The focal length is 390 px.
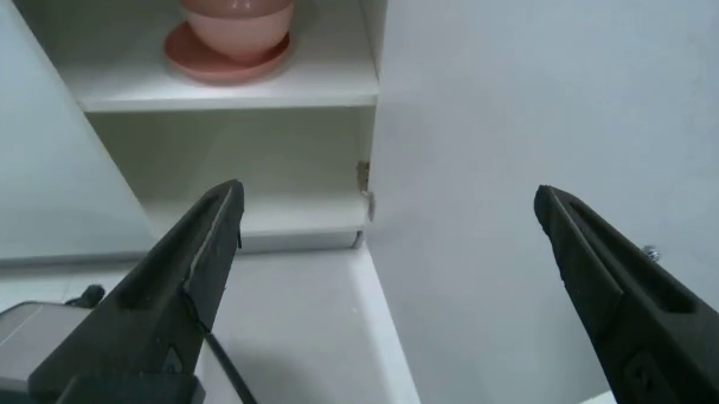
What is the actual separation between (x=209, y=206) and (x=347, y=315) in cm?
67.4

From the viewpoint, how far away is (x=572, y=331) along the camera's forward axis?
225 mm

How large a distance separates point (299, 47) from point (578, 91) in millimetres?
465

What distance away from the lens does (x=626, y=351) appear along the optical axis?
82 mm

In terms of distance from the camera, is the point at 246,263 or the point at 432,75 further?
the point at 246,263

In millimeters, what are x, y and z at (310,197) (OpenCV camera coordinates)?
(-96, -9, 760)

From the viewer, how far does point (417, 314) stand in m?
0.549

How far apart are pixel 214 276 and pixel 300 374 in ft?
2.119

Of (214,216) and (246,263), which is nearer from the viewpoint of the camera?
(214,216)

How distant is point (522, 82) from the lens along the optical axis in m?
0.222

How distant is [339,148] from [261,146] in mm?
169

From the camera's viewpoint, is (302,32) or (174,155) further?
(174,155)

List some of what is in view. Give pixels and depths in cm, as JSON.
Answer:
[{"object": "open cupboard", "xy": [224, 101], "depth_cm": 50.1}]

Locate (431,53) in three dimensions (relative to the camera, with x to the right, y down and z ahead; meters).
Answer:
(0.063, -0.129, 0.336)

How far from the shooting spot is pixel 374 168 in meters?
0.629

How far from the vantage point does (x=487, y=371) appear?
354 millimetres

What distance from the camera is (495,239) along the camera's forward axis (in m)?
0.293

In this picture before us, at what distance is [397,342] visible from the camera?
713 mm
